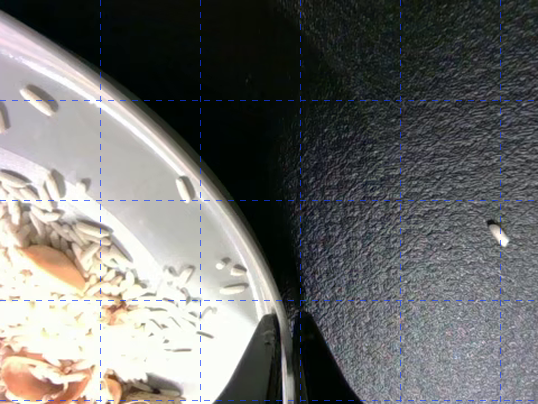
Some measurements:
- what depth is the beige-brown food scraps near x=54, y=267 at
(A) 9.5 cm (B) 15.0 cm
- A
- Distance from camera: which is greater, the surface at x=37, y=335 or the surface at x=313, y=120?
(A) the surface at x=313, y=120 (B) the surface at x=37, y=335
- B
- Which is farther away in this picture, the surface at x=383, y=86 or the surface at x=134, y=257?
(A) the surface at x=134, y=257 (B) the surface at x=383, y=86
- A
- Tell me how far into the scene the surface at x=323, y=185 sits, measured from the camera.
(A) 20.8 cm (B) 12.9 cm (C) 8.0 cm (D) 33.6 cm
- C
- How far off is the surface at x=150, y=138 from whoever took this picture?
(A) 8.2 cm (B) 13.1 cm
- A
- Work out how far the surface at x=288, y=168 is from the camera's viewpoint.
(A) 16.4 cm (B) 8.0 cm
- B
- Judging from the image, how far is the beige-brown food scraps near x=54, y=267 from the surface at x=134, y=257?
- 2.0 cm
